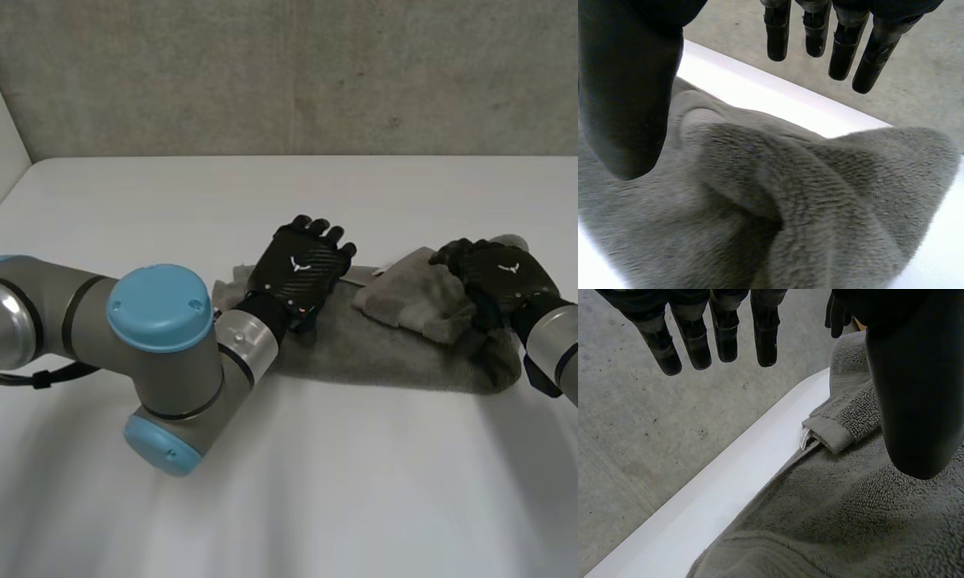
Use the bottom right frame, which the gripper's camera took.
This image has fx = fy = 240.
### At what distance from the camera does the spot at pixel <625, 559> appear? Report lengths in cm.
37.9 cm

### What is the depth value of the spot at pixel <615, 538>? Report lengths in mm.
483 mm

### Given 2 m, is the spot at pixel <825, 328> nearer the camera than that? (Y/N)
Y

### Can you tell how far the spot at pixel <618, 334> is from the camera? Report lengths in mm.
548 mm

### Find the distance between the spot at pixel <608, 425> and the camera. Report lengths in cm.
50.8 cm

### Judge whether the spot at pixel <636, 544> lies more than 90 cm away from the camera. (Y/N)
N

